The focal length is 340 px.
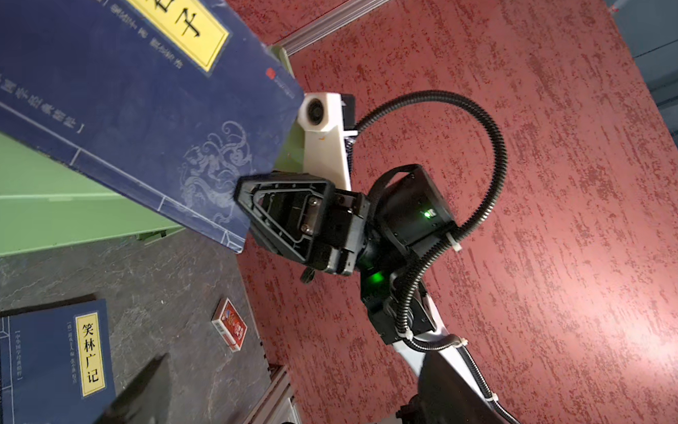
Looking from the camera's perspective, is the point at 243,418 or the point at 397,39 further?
the point at 397,39

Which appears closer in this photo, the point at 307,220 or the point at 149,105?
the point at 149,105

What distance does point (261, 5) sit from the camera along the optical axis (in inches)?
26.39

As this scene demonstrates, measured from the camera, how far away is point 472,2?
2.539ft

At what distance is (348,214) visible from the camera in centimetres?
28.6

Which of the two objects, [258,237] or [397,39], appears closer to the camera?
[258,237]

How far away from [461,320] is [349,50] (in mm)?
645

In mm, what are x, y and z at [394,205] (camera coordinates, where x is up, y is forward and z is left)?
(7, 341, -50)

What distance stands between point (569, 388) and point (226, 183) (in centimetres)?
86.7

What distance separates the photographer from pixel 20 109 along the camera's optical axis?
131 mm

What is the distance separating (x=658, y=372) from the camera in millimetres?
775

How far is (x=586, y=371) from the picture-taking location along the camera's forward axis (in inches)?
31.47

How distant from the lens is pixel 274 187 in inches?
9.97

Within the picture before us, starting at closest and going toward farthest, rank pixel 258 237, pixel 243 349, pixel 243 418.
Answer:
pixel 258 237
pixel 243 418
pixel 243 349

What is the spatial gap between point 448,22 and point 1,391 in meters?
0.952

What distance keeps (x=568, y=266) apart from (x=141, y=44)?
858 mm

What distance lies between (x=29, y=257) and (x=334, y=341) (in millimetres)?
673

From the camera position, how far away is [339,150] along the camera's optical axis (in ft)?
0.996

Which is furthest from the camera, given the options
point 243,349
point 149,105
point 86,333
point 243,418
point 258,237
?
point 243,349

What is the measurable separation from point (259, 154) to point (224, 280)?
61.6 cm

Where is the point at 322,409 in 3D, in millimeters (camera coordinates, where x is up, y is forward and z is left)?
(-462, 928, 50)

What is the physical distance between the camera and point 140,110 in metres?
0.173

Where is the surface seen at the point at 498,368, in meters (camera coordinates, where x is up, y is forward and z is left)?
(-0.310, 0.834, -0.334)
